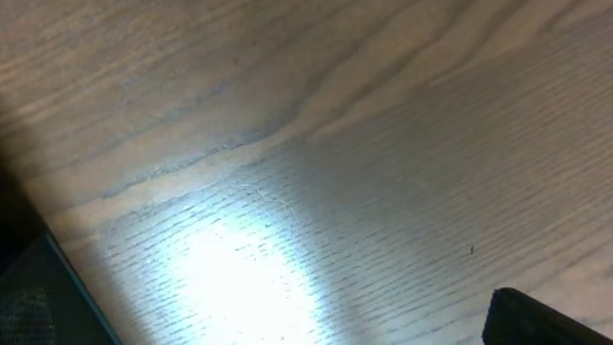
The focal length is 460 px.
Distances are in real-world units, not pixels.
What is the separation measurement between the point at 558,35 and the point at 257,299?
242mm

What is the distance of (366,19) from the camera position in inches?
9.96

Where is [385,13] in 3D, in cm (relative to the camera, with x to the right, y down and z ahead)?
(4.3, -8.8, 25.3)

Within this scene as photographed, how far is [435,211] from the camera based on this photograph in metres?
0.299

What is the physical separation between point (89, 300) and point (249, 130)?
15.2 cm

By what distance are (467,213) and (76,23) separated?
0.259 meters

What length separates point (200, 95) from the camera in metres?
0.253

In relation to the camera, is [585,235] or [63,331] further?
[585,235]

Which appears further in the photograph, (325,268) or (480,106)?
(325,268)

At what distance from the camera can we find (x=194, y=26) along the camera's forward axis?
0.787 feet

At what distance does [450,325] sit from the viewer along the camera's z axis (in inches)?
13.05

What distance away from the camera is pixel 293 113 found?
0.265 m

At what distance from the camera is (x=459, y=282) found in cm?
32.0

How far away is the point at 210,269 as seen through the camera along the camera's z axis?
0.290m

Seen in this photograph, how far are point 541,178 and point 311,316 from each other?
173mm

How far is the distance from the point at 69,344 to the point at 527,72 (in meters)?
0.308

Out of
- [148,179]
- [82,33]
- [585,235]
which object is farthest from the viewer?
[585,235]

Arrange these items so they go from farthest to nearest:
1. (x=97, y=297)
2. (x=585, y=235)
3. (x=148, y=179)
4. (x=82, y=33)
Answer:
(x=585, y=235), (x=97, y=297), (x=148, y=179), (x=82, y=33)

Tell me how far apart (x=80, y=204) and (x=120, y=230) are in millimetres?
28

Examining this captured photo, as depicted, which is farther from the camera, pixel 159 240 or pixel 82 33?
pixel 159 240

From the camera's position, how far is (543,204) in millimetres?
309

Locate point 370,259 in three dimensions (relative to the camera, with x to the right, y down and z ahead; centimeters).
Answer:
(4.1, 5.7, 30.5)

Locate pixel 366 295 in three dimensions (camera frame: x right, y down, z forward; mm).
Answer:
(39, 82, 313)
